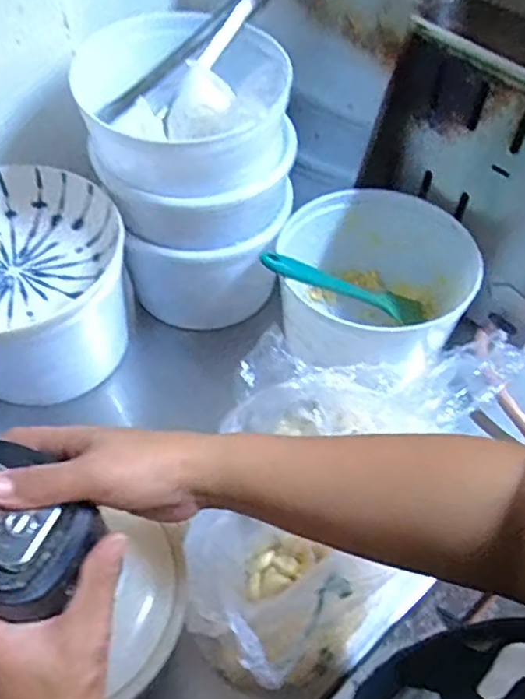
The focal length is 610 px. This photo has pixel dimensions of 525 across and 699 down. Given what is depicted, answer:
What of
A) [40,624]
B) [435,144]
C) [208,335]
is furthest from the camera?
[208,335]

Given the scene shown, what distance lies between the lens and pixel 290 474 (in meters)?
0.352

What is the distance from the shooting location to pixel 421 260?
73.2 cm

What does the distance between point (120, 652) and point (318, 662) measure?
0.172 metres

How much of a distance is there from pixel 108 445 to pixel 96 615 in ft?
0.327

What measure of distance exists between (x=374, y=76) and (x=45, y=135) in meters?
0.342

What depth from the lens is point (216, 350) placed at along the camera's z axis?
747mm

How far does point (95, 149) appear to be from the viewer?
23.87 inches

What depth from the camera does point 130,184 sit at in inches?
23.47

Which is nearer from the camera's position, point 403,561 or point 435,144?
point 403,561

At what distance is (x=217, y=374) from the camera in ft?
2.483

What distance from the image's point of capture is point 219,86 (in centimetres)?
58.9

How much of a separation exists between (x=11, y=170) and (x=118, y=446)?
16.73 inches

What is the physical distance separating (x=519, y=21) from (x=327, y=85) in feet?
0.838

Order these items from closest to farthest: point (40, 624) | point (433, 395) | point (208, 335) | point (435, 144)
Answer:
point (40, 624), point (433, 395), point (435, 144), point (208, 335)

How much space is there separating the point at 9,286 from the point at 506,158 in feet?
1.643

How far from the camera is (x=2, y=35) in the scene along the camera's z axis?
60.6cm

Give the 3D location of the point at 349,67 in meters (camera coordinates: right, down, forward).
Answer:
(0.092, -0.295, 0.660)

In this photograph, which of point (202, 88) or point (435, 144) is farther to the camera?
point (435, 144)

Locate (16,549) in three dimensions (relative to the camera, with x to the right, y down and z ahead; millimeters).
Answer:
(-133, 109, 325)

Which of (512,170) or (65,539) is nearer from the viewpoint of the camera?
(65,539)

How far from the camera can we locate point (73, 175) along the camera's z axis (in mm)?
638

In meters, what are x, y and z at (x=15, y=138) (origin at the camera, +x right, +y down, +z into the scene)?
(-0.253, -0.214, 0.642)
